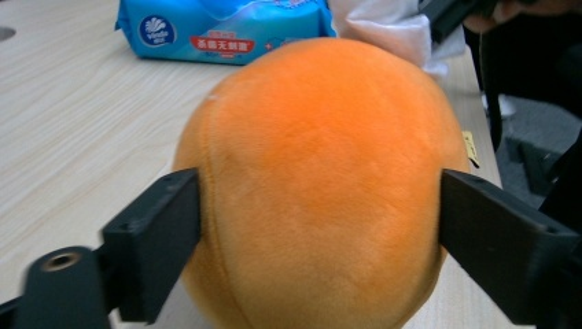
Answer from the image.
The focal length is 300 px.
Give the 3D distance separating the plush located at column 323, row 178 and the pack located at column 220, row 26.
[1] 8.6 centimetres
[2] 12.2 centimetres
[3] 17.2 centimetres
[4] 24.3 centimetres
[4]
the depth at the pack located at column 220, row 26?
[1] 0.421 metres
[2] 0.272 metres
[2]
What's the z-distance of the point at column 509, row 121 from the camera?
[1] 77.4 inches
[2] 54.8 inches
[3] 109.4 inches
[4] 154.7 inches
[2]
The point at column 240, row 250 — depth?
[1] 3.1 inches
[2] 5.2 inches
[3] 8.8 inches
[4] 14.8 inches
[1]
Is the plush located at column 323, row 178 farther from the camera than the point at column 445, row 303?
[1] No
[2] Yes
[1]
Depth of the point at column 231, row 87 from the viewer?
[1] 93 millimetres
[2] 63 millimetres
[1]
